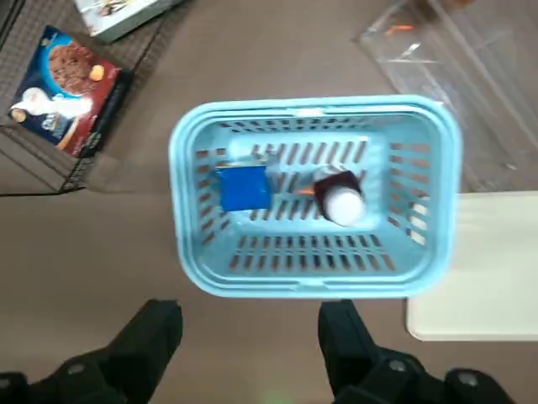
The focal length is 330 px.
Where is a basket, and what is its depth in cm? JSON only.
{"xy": [398, 140], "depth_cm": 46.5}
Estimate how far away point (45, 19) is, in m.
0.52
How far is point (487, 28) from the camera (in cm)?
48.1
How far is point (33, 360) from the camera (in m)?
0.66
